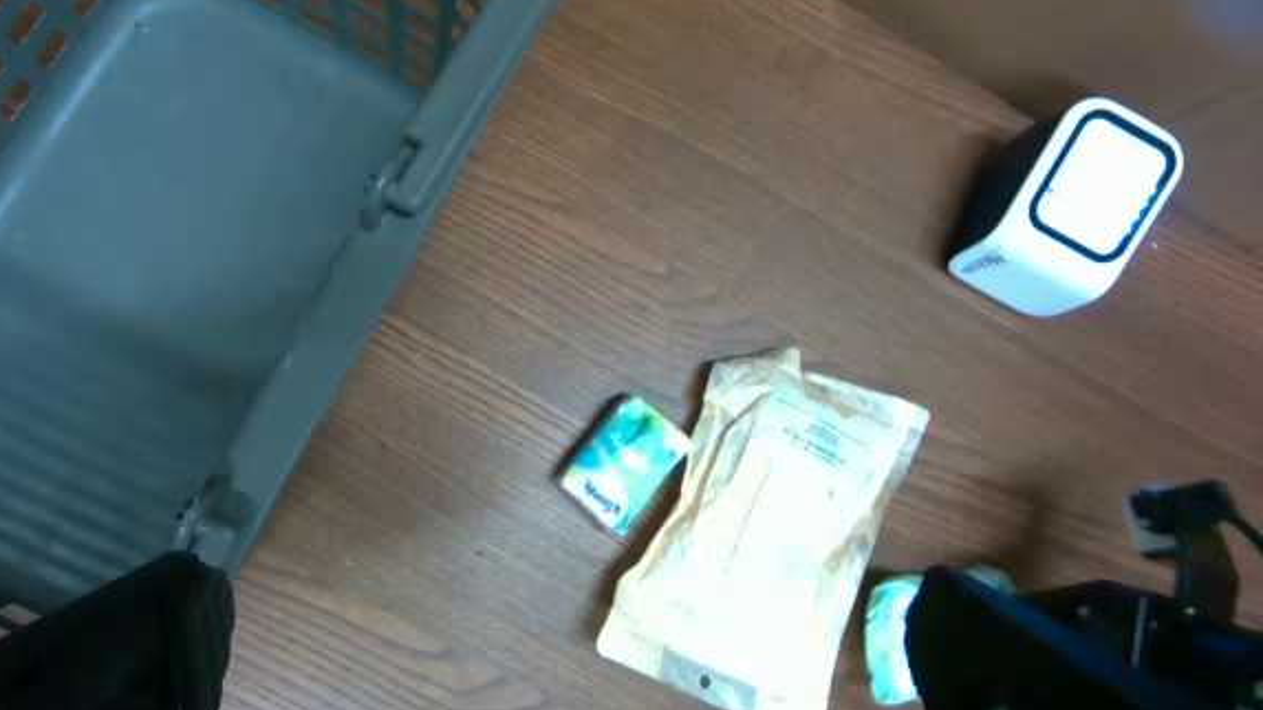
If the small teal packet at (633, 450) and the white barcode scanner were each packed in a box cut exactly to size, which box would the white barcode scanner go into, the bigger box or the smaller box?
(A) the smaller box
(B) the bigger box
B
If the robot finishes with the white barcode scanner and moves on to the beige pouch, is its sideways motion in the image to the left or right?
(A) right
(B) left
B
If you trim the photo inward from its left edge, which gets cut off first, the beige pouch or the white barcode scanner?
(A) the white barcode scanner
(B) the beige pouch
B
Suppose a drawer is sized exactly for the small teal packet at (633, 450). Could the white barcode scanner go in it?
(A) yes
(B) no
B
